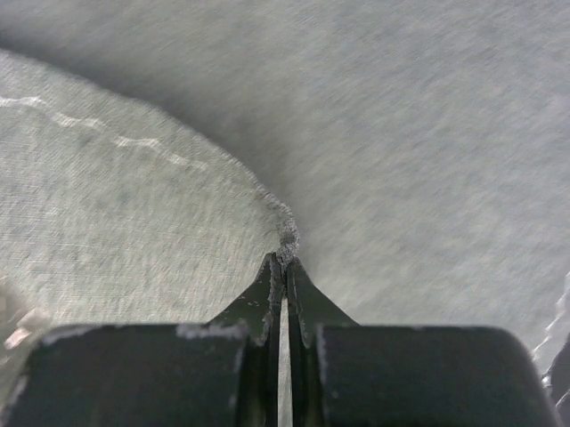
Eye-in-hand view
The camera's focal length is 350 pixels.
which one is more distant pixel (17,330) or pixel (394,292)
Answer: pixel (394,292)
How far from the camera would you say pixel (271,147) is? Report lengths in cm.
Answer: about 18.4 cm
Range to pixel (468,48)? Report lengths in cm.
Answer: about 19.3 cm
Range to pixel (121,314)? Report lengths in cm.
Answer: about 18.3 cm
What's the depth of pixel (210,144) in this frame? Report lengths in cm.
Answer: about 16.6 cm
